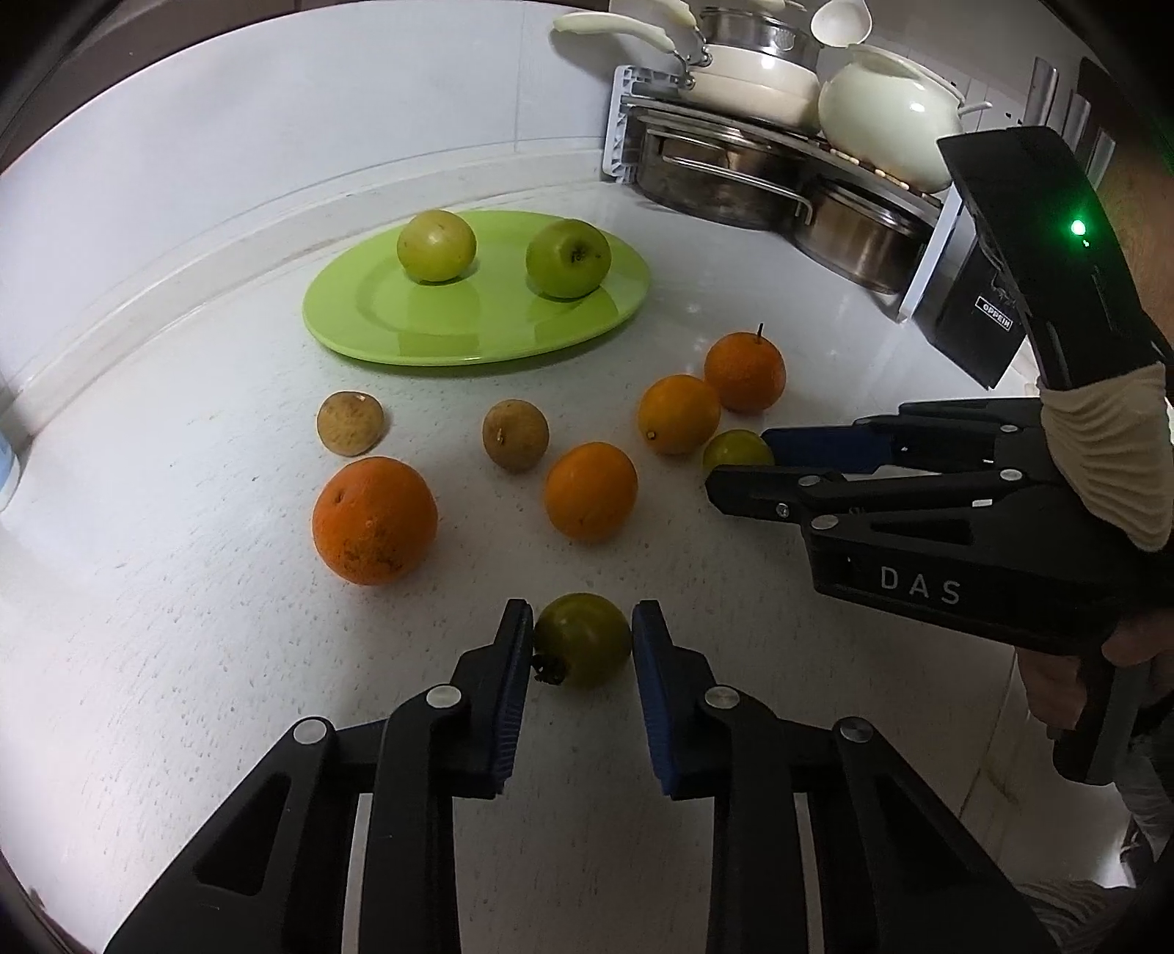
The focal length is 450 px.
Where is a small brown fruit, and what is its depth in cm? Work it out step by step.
Position in the image: (515, 435)
Endpoints: (486, 415), (544, 454)
Apparent size = √((544 − 486)² + (454 − 415)²) = 70 px
Actual size ≈ 2.6 cm
Depth = focal length × actual size / apparent size = 450 × 2.6 / 70 = 16.7 cm
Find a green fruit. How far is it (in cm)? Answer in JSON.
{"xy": [569, 256], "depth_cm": 22.7}
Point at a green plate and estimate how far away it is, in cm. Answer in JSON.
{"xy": [365, 310], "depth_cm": 23.4}
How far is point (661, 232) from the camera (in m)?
0.373
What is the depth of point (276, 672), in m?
0.120
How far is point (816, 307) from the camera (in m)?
0.316
